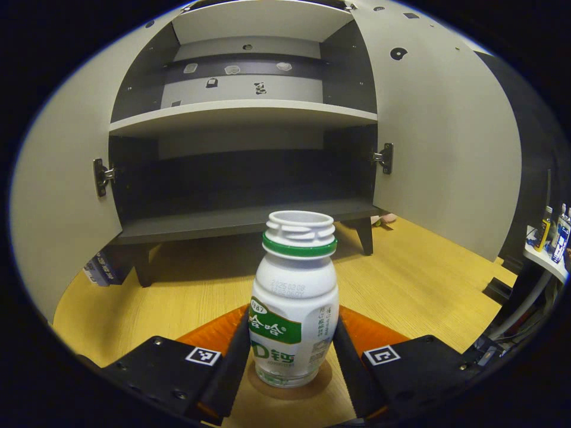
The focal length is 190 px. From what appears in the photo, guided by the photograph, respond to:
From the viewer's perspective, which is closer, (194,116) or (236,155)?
(194,116)

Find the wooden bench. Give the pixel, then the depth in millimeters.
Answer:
(424,285), 251 millimeters

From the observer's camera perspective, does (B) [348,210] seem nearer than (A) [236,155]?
Yes

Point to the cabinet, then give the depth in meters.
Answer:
(246, 113), 0.250 meters

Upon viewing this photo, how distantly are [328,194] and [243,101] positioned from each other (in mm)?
254

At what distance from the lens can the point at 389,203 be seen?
271 mm

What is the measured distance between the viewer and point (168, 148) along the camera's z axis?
385 millimetres

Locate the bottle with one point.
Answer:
[294,300]

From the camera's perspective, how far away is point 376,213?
0.29 metres

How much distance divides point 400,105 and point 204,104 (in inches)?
11.26

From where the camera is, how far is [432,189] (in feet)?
0.63

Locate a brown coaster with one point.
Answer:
(289, 393)

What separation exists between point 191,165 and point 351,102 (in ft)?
1.38

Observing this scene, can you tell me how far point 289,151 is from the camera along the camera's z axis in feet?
1.51

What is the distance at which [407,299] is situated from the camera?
0.753 feet

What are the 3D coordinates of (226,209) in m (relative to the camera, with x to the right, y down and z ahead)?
(-0.100, -0.009, 0.309)

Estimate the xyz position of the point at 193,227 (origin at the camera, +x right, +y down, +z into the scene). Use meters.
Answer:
(-0.127, 0.021, 0.241)

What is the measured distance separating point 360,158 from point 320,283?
1.041 feet

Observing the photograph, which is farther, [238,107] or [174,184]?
[174,184]

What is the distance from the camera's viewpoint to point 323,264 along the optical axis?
0.09 m

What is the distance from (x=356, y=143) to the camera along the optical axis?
0.34 metres
